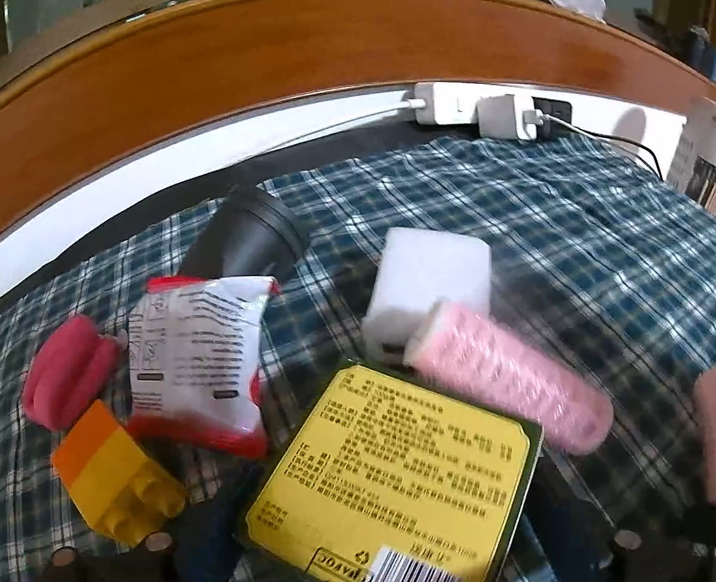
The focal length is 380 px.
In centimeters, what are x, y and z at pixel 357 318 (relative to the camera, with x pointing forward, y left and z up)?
(16.0, 0.0, -1.2)

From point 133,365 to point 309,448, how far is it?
0.076 metres

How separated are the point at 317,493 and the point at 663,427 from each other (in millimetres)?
132

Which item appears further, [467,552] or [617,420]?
[617,420]

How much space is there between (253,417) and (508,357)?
8.2 cm

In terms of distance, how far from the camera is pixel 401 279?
0.446ft

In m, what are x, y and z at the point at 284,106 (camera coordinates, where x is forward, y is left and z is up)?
(0.286, 0.063, 0.156)

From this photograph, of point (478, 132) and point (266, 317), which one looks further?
point (478, 132)

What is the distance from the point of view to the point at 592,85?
14.92 inches

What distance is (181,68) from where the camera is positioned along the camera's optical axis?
0.225 meters

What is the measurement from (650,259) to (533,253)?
0.280 feet

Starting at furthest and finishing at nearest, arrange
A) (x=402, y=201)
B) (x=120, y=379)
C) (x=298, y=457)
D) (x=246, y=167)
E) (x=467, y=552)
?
(x=246, y=167) → (x=402, y=201) → (x=120, y=379) → (x=298, y=457) → (x=467, y=552)

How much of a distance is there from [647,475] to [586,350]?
2.35 inches

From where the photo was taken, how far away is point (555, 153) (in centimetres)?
30.1

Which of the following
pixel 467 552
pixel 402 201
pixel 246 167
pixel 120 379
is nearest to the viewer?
pixel 467 552

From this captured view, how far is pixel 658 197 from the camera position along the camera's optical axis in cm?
25.0

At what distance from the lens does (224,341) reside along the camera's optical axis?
11.6 centimetres

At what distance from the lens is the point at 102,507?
78 mm

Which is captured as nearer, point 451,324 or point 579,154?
point 451,324

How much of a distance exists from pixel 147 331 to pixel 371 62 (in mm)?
281

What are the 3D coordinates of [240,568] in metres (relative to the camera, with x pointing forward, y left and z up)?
(0.087, 0.038, -0.080)

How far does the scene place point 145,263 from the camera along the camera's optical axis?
8.41 inches

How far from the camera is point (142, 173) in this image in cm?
26.2
